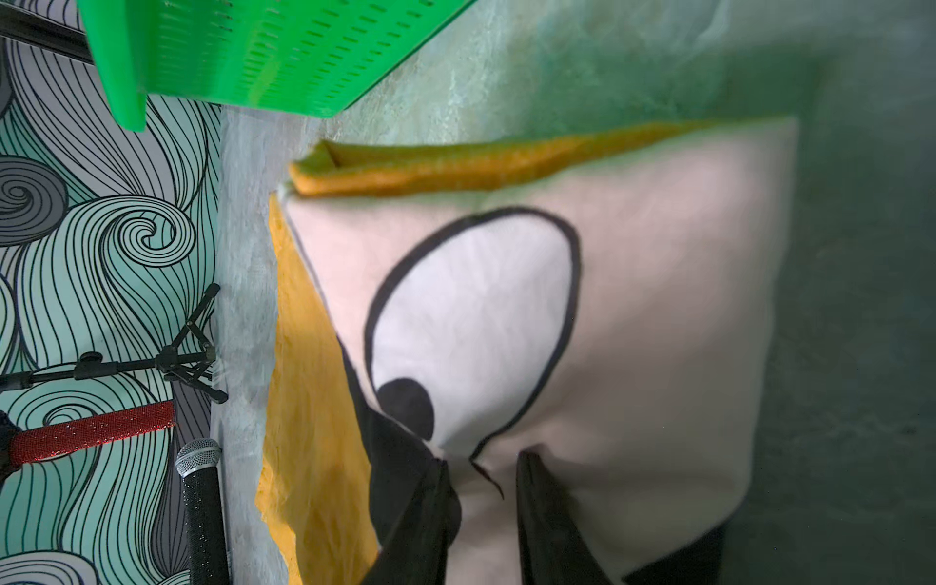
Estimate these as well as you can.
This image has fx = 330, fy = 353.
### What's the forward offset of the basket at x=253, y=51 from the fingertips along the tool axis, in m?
The basket at x=253, y=51: 0.097 m.

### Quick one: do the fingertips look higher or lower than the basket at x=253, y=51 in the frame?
In the frame, the fingertips appear lower than the basket at x=253, y=51.

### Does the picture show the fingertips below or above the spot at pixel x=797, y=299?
In the picture, the fingertips are below the spot at pixel x=797, y=299.

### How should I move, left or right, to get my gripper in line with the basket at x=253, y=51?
Left, judging by the image.

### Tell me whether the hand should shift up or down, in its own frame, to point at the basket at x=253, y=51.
It's up in the gripper's frame.

